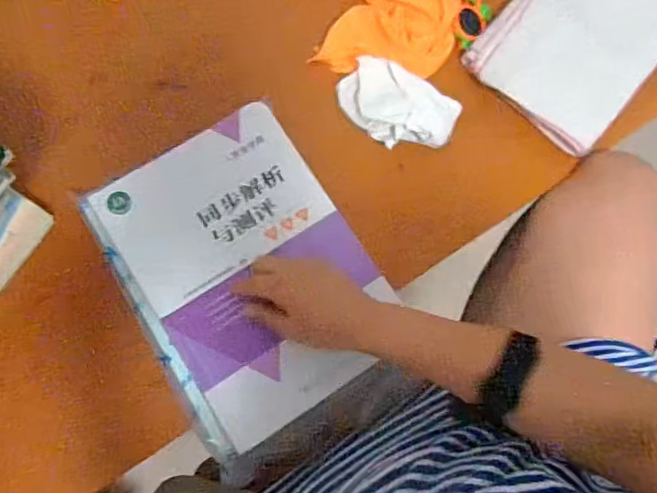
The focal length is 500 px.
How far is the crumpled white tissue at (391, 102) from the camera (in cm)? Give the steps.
Edge pixels: (342, 77), (446, 143)
Actual size ≈ 14.1 cm
Size in the image = √((446 - 342)² + (143 - 77)²) = 123 px
Depth = focal length × actual size / size in the image = 500 × 14.1 / 123 = 57.3 cm
